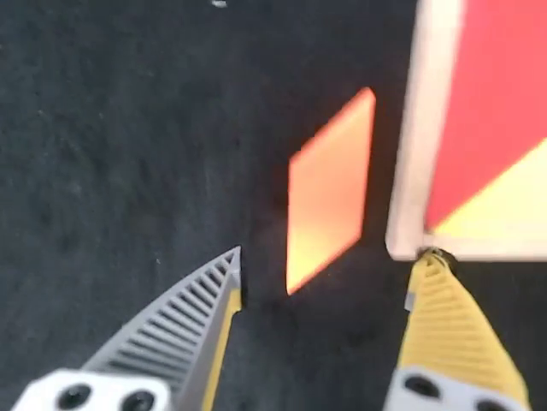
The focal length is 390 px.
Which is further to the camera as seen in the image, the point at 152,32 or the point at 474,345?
the point at 152,32

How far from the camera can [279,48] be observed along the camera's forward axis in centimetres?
11.6

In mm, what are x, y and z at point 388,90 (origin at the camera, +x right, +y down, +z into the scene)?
(38, -34, 121)

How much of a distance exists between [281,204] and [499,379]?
80 millimetres

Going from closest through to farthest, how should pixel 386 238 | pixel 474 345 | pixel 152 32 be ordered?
pixel 474 345 → pixel 152 32 → pixel 386 238

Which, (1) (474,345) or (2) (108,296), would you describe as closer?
(1) (474,345)

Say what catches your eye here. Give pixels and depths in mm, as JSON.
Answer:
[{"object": "single wooden tray", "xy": [408, 129], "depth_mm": 125}, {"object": "black table", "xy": [129, 129], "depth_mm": 125}]

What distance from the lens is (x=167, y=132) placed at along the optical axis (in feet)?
0.412

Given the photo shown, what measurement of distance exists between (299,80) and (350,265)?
7.0 centimetres

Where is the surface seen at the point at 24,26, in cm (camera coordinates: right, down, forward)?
(-7.0, -5.1, 11.3)

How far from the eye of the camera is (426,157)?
12.8 cm

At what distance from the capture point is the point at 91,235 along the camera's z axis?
5.51 inches

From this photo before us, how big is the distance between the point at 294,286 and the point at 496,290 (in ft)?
0.257

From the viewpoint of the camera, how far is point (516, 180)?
0.131 metres

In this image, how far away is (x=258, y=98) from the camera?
0.399 ft

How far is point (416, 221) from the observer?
137mm

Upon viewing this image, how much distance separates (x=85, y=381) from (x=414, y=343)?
68mm

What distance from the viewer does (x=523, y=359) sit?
165 millimetres
